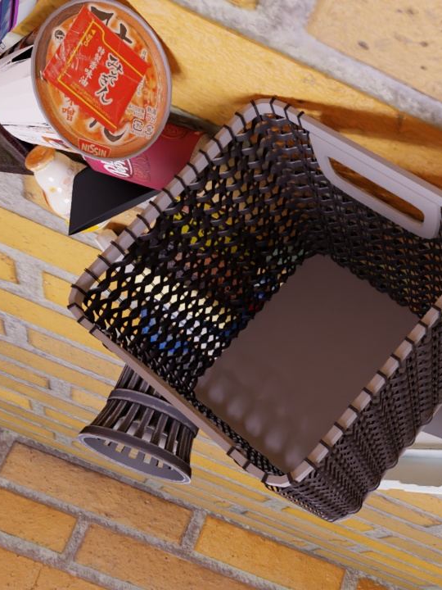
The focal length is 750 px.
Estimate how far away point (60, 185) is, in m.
0.791
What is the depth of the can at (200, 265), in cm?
83.0
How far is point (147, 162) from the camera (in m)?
0.676
